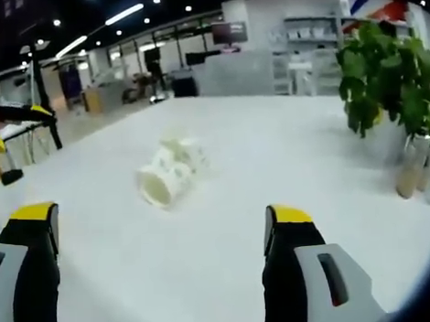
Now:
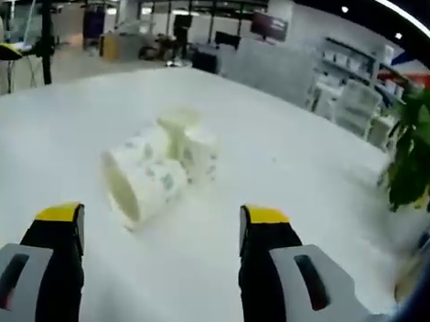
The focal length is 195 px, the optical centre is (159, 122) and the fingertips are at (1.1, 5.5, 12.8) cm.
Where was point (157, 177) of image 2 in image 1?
[172, 171]
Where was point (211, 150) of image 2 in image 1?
[197, 147]
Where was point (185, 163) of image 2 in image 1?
[185, 161]
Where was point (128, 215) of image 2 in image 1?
[161, 202]
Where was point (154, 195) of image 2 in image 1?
[173, 181]
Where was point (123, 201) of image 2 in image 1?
[157, 194]
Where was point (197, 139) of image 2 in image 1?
[187, 143]
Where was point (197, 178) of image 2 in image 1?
[197, 168]
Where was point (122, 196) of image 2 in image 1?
[155, 191]
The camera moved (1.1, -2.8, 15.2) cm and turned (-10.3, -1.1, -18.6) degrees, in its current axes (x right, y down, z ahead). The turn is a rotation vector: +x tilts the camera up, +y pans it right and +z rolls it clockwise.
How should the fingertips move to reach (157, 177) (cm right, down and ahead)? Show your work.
Match in image 1: (172, 171)
Lens distortion: small
Without the rotation = (172, 171) rotated by (10.3, 1.1, 18.6) degrees = (165, 138)
Parallax in y = 138 - 177 = -39 px
Pixels from centre = 138 - 122 = 16 px
Depth = (focal length * move down - pixels from centre * move ahead) / parallax = (195 * (-2.8) - 16 * 15.2) / (-39) = (-546 - 243.2) / (-39) = -789.2 / (-39) = 20.2 cm
Right of the camera ≈ -0.2 cm
Down from the camera ≈ 5.9 cm
Offset = (right, down, depth) - fingertips = (-0.2, 5.9, 20.2) - (1.1, 5.5, 12.8) = (-1.3, 0.4, 7.4) cm
If I closed now, would that point be between the fingertips? no
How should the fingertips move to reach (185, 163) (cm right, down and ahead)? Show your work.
Match in image 1: (185, 161)
Lens distortion: small
Without the rotation = (185, 161) rotated by (10.3, 1.1, 18.6) degrees = (180, 133)
Parallax in y = 133 - 163 = -30 px
Pixels from centre = 133 - 122 = 11 px
Depth = (focal length * move down - pixels from centre * move ahead) / parallax = (195 * (-2.8) - 11 * 15.2) / (-30) = (-546 - 167.2) / (-30) = -713.2 / (-30) = 23.8 cm
Right of the camera ≈ 3.2 cm
Down from the camera ≈ 5.2 cm
Offset = (right, down, depth) - fingertips = (3.2, 5.2, 23.8) - (1.1, 5.5, 12.8) = (2.1, -0.3, 11.0) cm
If I closed now, would that point be between the fingertips? no
